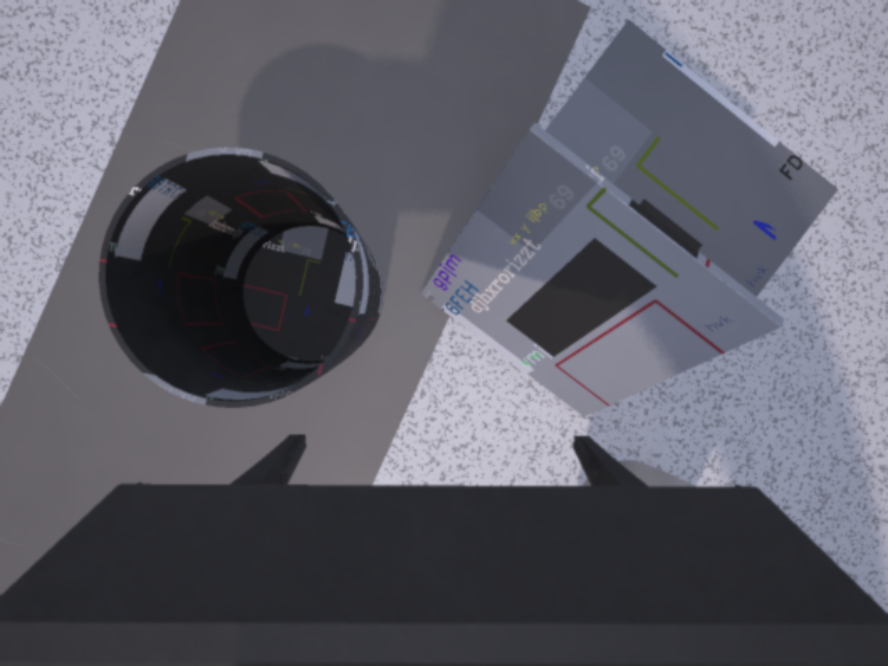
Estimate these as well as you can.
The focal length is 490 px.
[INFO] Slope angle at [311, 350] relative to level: 0°
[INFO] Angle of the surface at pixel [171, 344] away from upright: 1°
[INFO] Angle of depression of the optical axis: 87°
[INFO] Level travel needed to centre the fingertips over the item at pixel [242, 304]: 9.7 cm
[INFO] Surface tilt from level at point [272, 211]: 88°
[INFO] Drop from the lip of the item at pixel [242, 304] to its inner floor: 12.6 cm
